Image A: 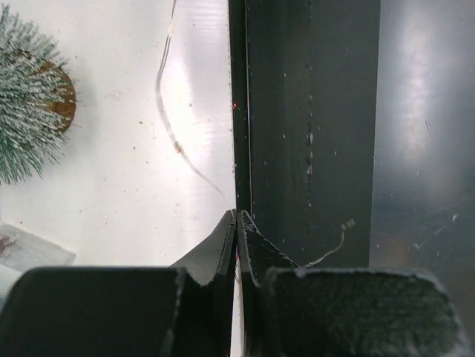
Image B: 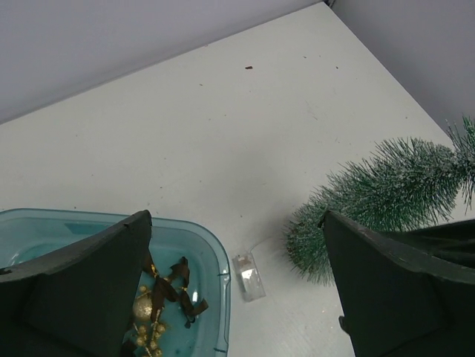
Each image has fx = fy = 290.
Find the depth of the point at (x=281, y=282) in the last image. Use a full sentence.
The photo places the point at (x=281, y=282) in the last image at a depth of 20.5 inches.
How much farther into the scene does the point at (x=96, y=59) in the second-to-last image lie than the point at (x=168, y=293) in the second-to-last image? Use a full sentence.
The camera's distance to the point at (x=96, y=59) in the second-to-last image is greater than its distance to the point at (x=168, y=293) in the second-to-last image by 9.8 inches.
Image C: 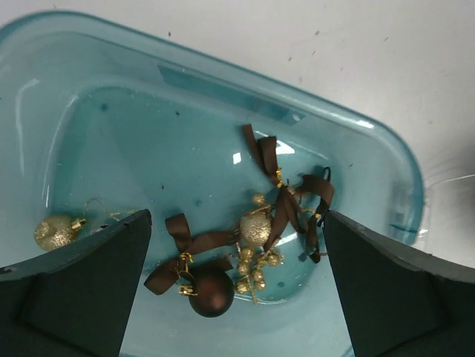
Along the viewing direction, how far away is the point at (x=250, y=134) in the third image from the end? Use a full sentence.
From where the picture was taken, the point at (x=250, y=134) in the third image from the end is about 11.8 inches away.
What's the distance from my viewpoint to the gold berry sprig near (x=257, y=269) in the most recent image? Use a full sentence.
The camera sees the gold berry sprig near (x=257, y=269) in the most recent image at a depth of 12.1 inches.
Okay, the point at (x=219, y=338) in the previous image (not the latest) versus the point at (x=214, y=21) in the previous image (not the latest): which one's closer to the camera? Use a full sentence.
Depth-wise, of the point at (x=219, y=338) in the previous image (not the latest) and the point at (x=214, y=21) in the previous image (not the latest), the nearer is the point at (x=219, y=338) in the previous image (not the latest).
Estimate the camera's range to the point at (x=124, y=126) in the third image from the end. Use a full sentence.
The point at (x=124, y=126) in the third image from the end appears at a camera distance of 11.5 inches.
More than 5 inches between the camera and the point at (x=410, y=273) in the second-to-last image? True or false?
false
